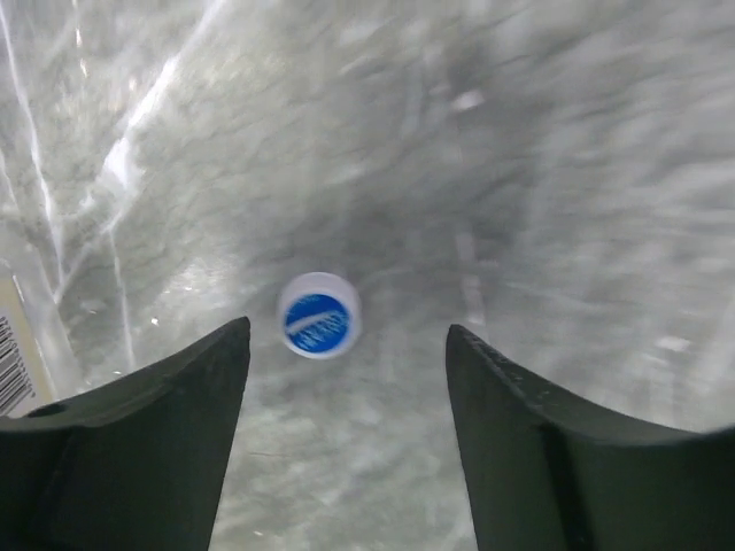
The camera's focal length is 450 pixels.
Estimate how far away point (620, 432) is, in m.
0.06
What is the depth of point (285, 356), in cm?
18.6
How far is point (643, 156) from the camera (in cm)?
16.6
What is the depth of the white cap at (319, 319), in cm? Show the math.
Physical size ~ 3.3 cm
Opposite edges: (319, 272), (319, 358)
Apparent size = 358 - 272 = 86 px
Depth = focal length * physical size / apparent size = 450 * 3.3 / 86 = 17.3 cm
